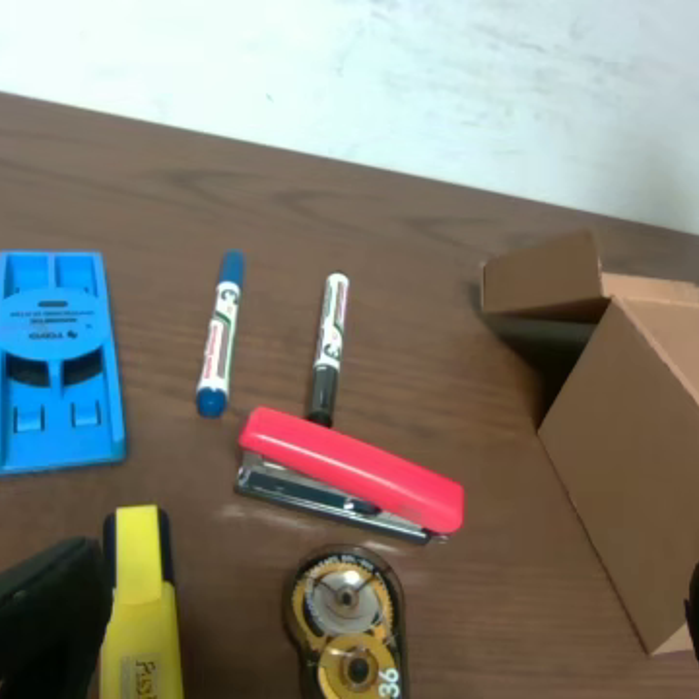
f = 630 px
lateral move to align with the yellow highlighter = Left: 3.2 inches
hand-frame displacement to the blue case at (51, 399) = Left: 6.1 inches / down: 2.9 inches / forward: 6.9 inches
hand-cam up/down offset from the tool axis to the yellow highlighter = Down: 4.4 inches
